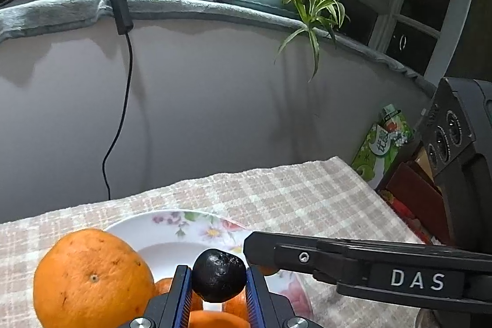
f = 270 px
Measured across, the wrinkled black fruit at column 218, row 272 comes to 2.4 centimetres.
